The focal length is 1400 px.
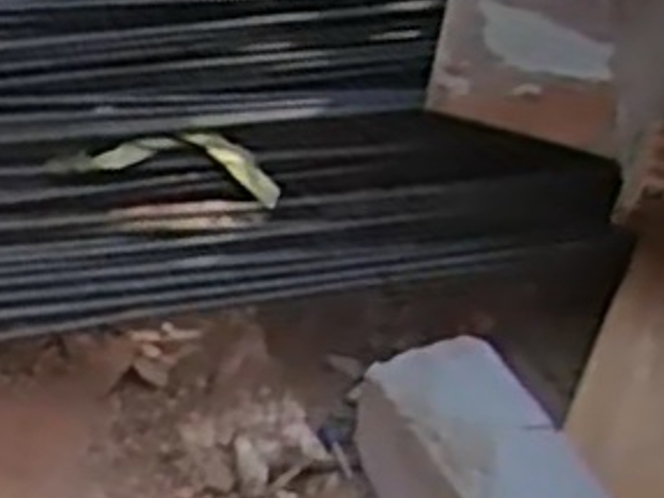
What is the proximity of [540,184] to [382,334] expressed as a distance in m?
0.190

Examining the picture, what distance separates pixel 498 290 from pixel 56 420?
15.21 inches

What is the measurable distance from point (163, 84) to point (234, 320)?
24.5 centimetres

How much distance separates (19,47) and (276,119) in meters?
0.267

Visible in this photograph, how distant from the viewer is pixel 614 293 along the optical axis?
3.805ft

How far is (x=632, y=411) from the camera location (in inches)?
43.41

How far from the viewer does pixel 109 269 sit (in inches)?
46.10

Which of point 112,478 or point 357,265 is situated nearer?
point 112,478

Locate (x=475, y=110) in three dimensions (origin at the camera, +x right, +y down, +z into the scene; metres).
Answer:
(0.113, -0.111, 1.149)

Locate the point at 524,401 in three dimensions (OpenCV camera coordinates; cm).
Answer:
(13.8, 11.2, 104.7)

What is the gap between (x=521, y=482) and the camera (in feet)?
3.198

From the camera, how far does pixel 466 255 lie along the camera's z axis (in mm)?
1202

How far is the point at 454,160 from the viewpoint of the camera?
1.242m

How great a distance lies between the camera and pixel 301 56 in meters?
1.349

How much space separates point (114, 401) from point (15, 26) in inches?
16.91

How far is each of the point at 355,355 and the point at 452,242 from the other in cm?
12.6

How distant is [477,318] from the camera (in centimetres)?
120.2

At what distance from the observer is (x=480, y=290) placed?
1200 millimetres

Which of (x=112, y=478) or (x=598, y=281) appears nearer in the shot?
(x=112, y=478)

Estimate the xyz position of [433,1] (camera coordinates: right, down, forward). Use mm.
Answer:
(97, -240, 1386)
